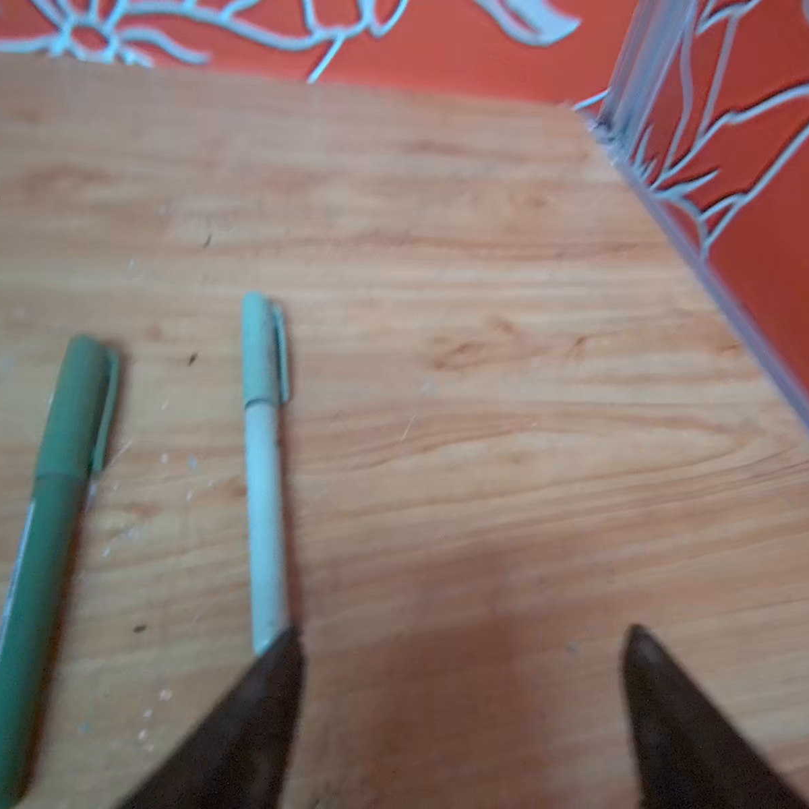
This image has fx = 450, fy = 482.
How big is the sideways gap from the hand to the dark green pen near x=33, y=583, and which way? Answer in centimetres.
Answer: 12.4 cm left, roughly.
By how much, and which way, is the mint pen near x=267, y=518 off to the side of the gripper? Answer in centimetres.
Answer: That's 6.7 cm left.
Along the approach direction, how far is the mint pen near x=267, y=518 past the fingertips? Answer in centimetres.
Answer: The mint pen near x=267, y=518 is 5.6 cm ahead.
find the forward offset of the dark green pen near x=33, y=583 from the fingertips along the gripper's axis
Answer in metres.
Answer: The dark green pen near x=33, y=583 is 0.029 m ahead.
